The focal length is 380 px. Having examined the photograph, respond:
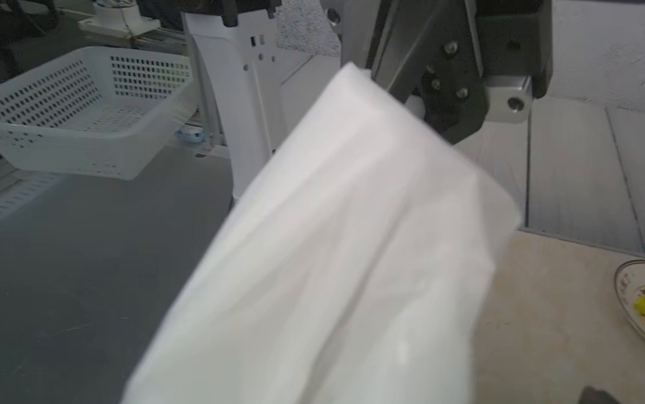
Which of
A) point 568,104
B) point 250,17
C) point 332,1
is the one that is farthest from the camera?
point 568,104

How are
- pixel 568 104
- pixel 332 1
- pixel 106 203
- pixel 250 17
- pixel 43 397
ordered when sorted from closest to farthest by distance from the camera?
pixel 332 1, pixel 250 17, pixel 43 397, pixel 568 104, pixel 106 203

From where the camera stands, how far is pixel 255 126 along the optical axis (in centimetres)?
38.2

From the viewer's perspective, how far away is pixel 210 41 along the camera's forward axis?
13.55 inches

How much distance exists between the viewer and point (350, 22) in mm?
160

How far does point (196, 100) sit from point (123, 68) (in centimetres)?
20.7

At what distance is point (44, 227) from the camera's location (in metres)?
0.642

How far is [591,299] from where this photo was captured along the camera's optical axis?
0.523 meters

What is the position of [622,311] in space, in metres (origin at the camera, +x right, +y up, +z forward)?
(0.462, -0.160, 0.505)

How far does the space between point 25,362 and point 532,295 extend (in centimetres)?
63.6

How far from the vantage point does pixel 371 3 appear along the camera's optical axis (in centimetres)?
15.3

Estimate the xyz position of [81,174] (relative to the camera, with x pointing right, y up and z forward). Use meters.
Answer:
(-0.397, 0.047, 0.735)

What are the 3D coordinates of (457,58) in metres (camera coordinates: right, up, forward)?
(0.056, 0.055, 0.144)

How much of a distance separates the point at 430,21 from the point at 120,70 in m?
0.908

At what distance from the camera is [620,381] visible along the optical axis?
428 mm

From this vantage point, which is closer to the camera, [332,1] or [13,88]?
[332,1]

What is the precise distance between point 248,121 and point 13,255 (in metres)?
0.424

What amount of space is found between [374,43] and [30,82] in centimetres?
83.9

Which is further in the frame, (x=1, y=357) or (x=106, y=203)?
(x=106, y=203)

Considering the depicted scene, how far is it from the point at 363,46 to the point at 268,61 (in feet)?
0.776

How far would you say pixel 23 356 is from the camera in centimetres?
49.4

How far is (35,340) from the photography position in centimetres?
50.9

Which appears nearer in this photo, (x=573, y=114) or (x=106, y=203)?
(x=573, y=114)
